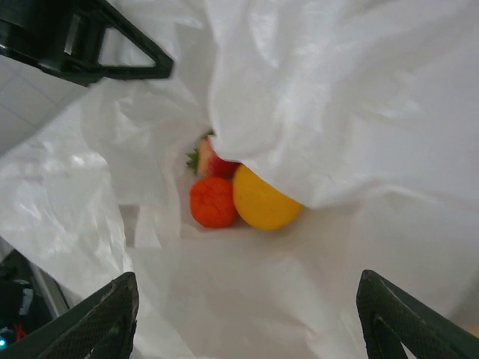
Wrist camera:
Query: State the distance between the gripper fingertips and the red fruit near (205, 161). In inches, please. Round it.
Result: 11 inches
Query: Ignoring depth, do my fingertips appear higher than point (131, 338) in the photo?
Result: yes
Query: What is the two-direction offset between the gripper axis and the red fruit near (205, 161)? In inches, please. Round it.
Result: 2 inches left and 3 inches down
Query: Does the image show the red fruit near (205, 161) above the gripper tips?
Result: yes
